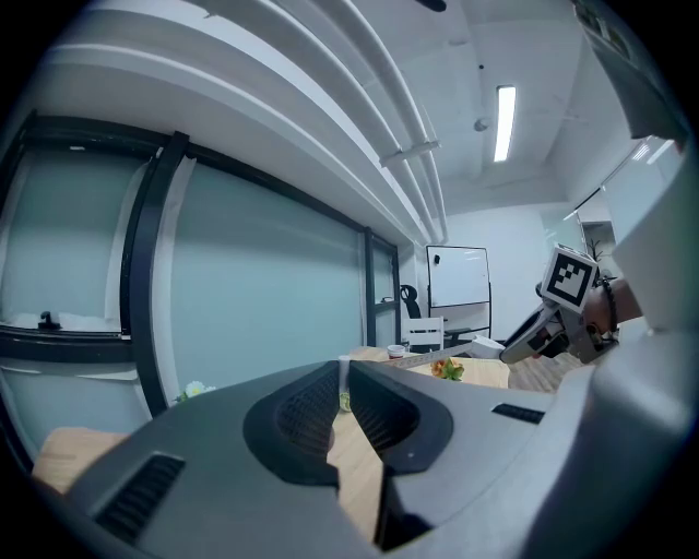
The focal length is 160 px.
point column 335, row 257 distance from viewpoint ... 1.40 m.
point column 327, row 283 camera range ... 1.28 m.
depth at point column 228, row 314 ... 0.69 m.
point column 453, row 316 vs point column 327, row 265 nearer ... Point column 327, row 265.
point column 460, row 171 camera depth ... 2.32 m.
